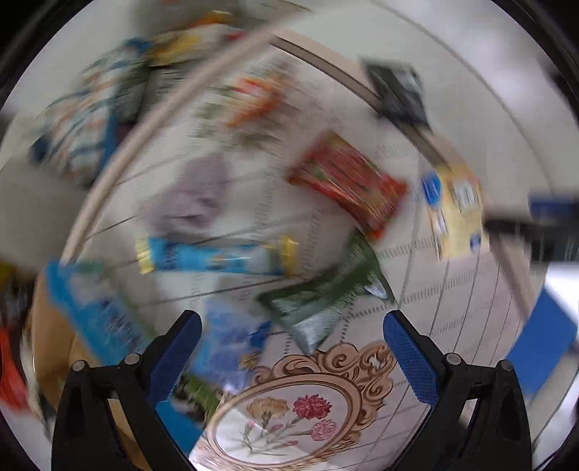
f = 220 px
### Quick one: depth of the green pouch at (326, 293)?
Around 0.191 m.

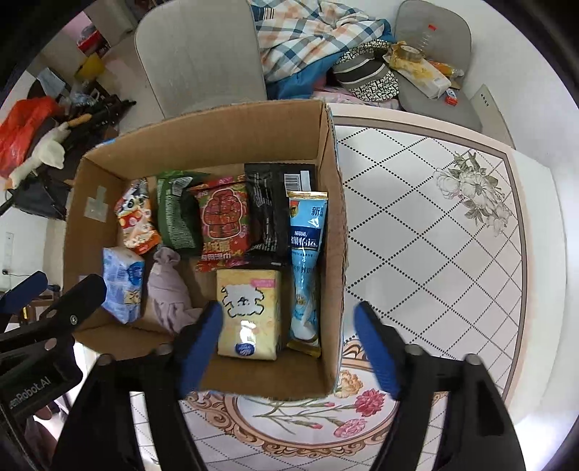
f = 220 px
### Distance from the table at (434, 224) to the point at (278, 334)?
approx 0.244 m

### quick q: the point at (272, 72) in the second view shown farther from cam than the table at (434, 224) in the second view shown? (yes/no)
Yes

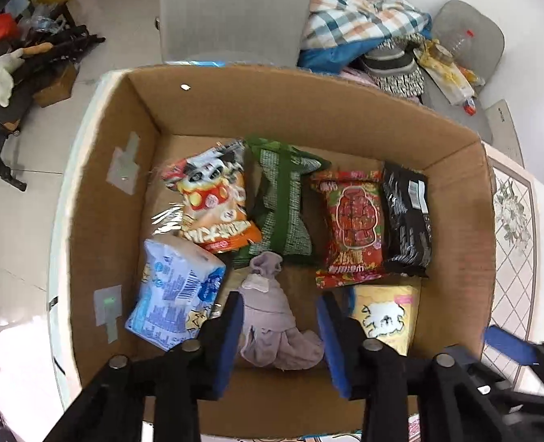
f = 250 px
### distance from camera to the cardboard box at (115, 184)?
0.171 m or so.

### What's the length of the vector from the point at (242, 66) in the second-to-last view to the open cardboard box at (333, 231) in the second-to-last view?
It's about 0.632 m.

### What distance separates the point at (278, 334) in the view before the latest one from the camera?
Depth: 0.212 m.

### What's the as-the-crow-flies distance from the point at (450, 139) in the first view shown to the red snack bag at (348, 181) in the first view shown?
That's roughly 0.185 m.

